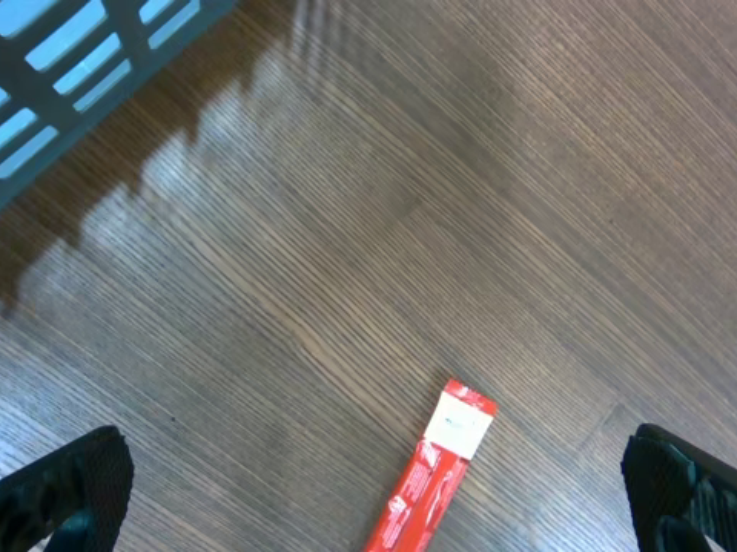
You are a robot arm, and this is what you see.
Operator: What's the camera's distance to the spot at pixel 453,98? Report lengths in inches. Leave out the unit.
Robot: 10.6
Operator: Is the camera closer to the spot at pixel 618,376 than to the spot at pixel 9,186? (yes/no)
Robot: no
Operator: From this vantage point, how far off is the spot at pixel 455,115? Report lengths in inches. Leave out the unit.
Robot: 10.6
Operator: Tell me the distance between the camera and the spot at pixel 567,39. Report lengths in inches. Leave out the unit.
Robot: 11.1
Operator: How far is the spot at pixel 74,169 away from the spot at pixel 660,220? Report lengths in inches. Leave out the unit.
Robot: 12.4
Operator: How far from the camera would you say the spot at pixel 74,169 is? Report lengths in inches. Leave out the unit.
Robot: 9.1
